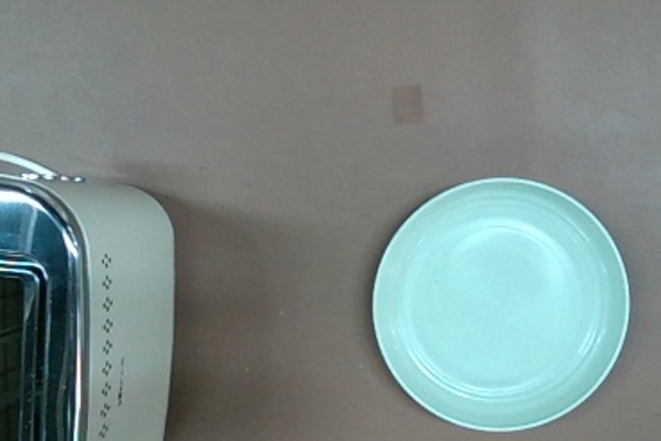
Query: Does the blue plate located at (500, 300) measure narrower than 10cm? True or false?
Result: False.
Query: Say right or left: which way should the blue plate located at (500, 300) move to be centred horizontally in this photo?
Result: Left.
